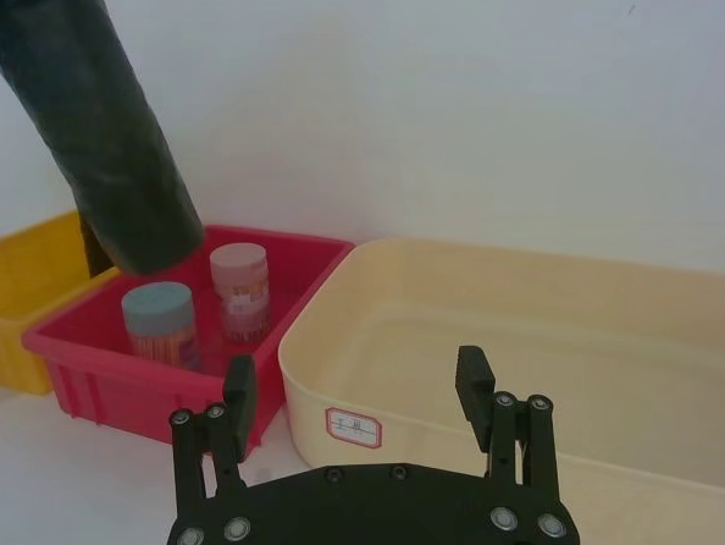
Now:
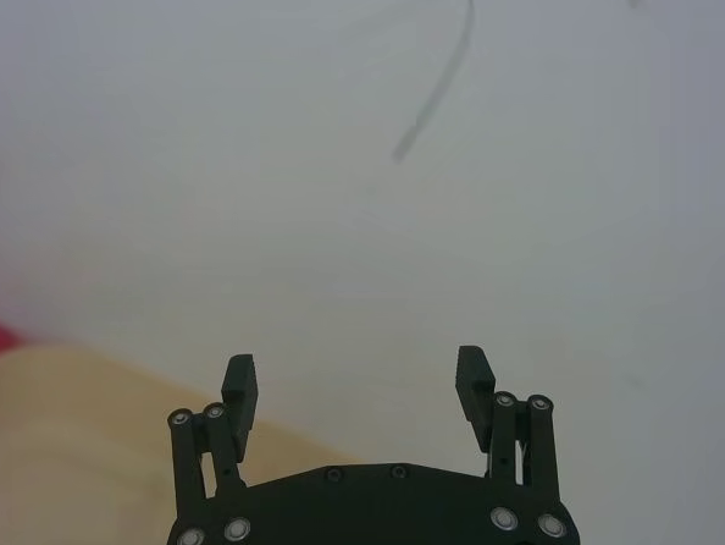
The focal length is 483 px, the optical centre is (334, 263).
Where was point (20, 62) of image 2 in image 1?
[312, 29]
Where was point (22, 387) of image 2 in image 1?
[368, 276]
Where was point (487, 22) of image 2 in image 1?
out of view
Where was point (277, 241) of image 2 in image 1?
[548, 89]
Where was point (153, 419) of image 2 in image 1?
[470, 280]
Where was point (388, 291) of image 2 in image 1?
[666, 96]
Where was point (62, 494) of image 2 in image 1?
[424, 343]
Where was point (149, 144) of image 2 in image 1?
[422, 50]
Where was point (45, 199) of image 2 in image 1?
[348, 128]
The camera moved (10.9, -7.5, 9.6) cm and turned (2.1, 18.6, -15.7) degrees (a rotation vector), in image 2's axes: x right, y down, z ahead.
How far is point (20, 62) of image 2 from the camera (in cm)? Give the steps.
Match in image 1: (312, 29)
Lens distortion: small
With the camera's turn undone = (312, 29) rotated by (-2.1, -18.6, 15.7) degrees = (217, 21)
Shift in x = 217 − 20 = 197 px
Pixels from centre = 217 − 334 = -117 px
Depth = (focal length × move right − pixels from centre × move ahead) / shift = (483 × 10.9 − (-117) × 9.6) / 197 = (5264.7 − (-1123.2)) / 197 = 6387.9 / 197 = 32.4 cm
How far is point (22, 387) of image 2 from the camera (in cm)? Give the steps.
Match in image 1: (368, 276)
Lens distortion: small
With the camera's turn undone = (368, 276) rotated by (-2.1, -18.6, 15.7) degrees = (203, 281)
Shift in x = 203 − 22 = 181 px
Pixels from centre = 203 − 334 = -131 px
Depth = (focal length × move right − pixels from centre × move ahead) / shift = (483 × 10.9 − (-131) × 9.6) / 181 = (5264.7 − (-1257.6)) / 181 = 6522.3 / 181 = 36.0 cm
